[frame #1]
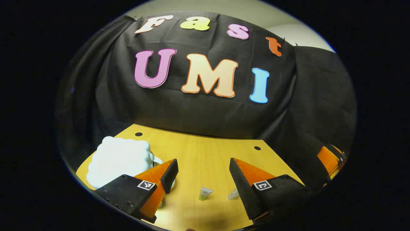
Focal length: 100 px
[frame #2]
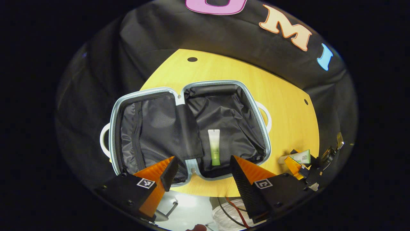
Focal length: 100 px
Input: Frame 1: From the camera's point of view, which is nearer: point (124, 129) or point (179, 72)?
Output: point (179, 72)
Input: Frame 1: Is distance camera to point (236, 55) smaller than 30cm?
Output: No.
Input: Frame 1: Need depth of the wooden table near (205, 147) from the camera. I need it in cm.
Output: 56.0
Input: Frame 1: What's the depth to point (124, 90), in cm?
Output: 50.0
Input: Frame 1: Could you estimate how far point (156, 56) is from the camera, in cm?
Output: 44.1
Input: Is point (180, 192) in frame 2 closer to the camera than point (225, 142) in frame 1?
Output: Yes.
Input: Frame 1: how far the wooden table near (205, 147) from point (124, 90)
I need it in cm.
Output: 67.2
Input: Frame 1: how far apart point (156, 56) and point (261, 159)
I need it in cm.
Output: 92.3
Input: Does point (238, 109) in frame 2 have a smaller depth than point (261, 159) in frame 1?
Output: Yes.
